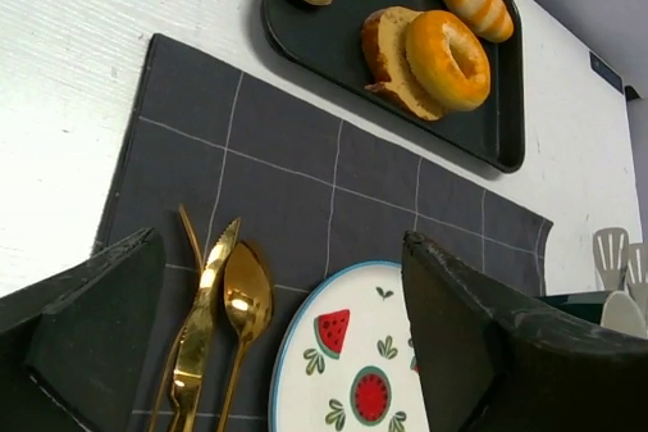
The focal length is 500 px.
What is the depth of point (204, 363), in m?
0.310
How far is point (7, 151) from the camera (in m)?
0.277
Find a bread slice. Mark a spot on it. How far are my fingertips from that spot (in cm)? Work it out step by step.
Where the fingertips would meet: pixel (280, 242), depth ≈ 14.9 cm
Bread slice: pixel (383, 27), depth ≈ 45.4 cm
Forward = object depth - fingertip depth = 45.4 - 14.9 = 30.5 cm
Right of the fingertips ≈ 8.2 cm
Down from the fingertips ≈ -16.0 cm
Distance = √(forward² + right² + down²) = √(30.5² + 8.2² + (-16.0)²) = 35.4 cm
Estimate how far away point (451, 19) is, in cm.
45.8
